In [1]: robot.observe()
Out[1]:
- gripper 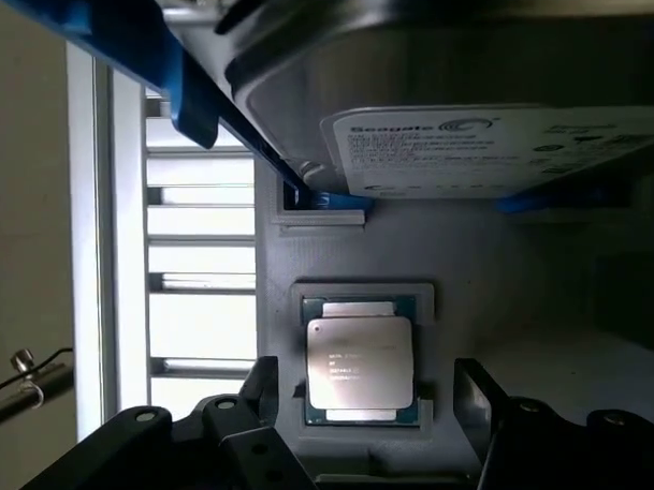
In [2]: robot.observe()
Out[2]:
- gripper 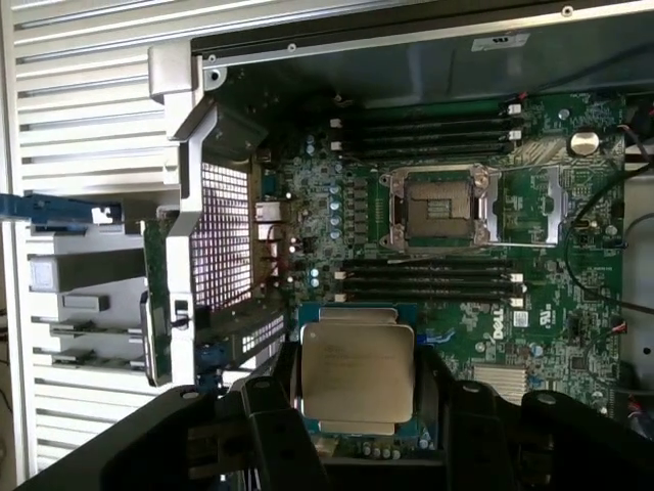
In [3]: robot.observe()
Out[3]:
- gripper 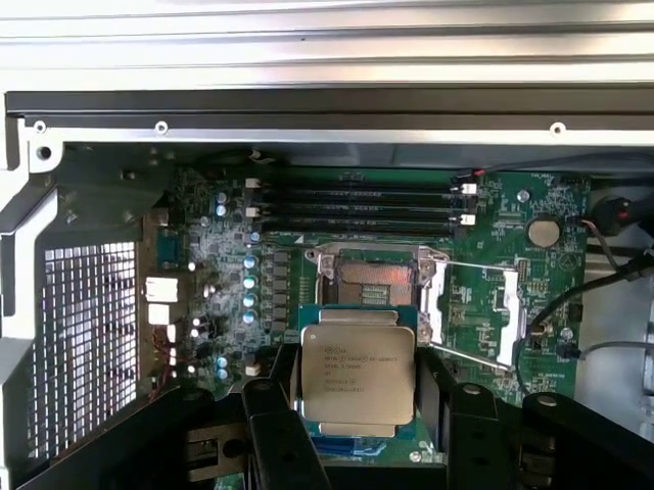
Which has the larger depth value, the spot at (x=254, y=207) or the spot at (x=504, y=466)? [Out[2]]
The spot at (x=254, y=207)
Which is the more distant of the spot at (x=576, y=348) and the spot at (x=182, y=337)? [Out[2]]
The spot at (x=576, y=348)
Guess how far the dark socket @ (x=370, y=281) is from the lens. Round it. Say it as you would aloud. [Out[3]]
Twenty-nine centimetres
